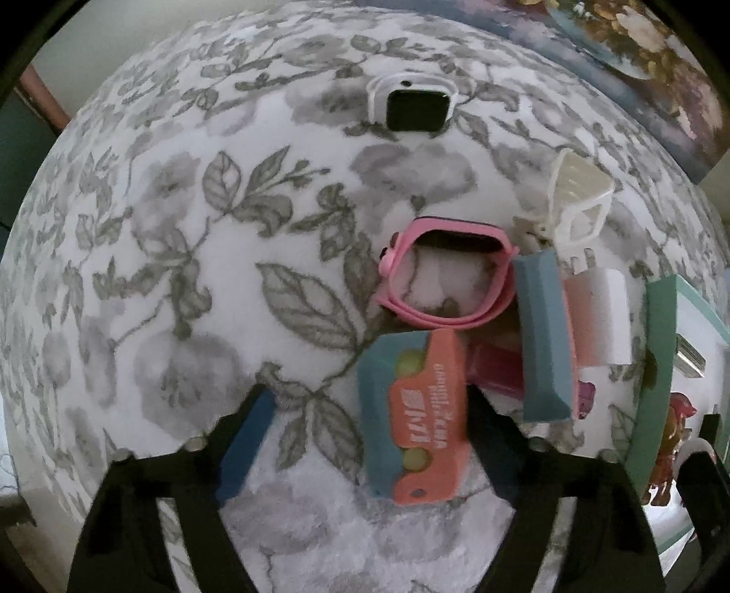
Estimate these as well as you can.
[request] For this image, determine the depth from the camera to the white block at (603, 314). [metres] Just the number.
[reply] 0.082
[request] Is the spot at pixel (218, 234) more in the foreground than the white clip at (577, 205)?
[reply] no
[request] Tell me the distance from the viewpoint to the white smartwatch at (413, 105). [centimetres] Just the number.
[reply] 12.1
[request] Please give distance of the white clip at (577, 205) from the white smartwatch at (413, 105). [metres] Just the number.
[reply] 0.100
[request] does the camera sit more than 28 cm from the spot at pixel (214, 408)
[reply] no
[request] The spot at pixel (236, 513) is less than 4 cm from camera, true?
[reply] no
